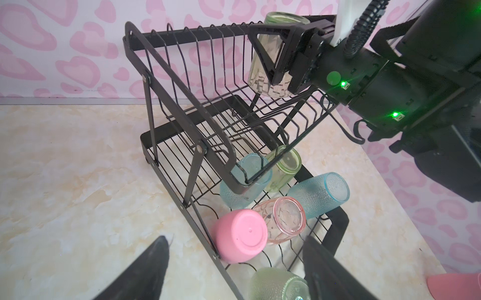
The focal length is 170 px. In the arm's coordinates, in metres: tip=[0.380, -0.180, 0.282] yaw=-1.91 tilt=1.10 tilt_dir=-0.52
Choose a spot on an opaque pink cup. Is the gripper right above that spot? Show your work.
Opaque pink cup: at (239, 230)
Going straight down, the gripper lands at: (187, 263)
Offset right in the picture ≈ 0.055 m
Offset up in the picture ≈ 0.034 m
Picture right, in the arm's axes = (cos(yaw), sin(yaw)) = (cos(-1.91), sin(-1.91)) = (-0.333, -0.943)
Picture up, in the arm's axes = (-sin(yaw), cos(yaw)) = (0.943, -0.333)
Move = offset right · picture right + offset up · picture up = 0.055 · (-0.333, -0.943) + 0.034 · (0.943, -0.333) = (0.014, -0.063) m
Target = tip + move = (0.380, -0.180) + (0.014, -0.063) = (0.394, -0.243) m
Distance to move = √(0.014² + (-0.063)²) = 0.065 m
Lined up (within 0.02 m)? 0.065 ≥ 0.02, so no
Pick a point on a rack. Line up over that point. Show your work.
Rack: at (236, 115)
Going straight down, the gripper lands at: (187, 263)
Offset right in the picture ≈ 0.087 m
Offset up in the picture ≈ 0.353 m
Picture right, in the arm's axes = (cos(yaw), sin(yaw)) = (cos(-1.91), sin(-1.91)) = (-0.333, -0.943)
Picture up, in the arm's axes = (-sin(yaw), cos(yaw)) = (0.943, -0.333)
Move = offset right · picture right + offset up · picture up = 0.087 · (-0.333, -0.943) + 0.353 · (0.943, -0.333) = (0.304, -0.200) m
Target = tip + move = (0.380, -0.180) + (0.304, -0.200) = (0.684, -0.380) m
Distance to move = √(0.304² + (-0.200)²) = 0.364 m
Lined up before moving (within 0.02 m)? 0.364 ≥ 0.02, so no
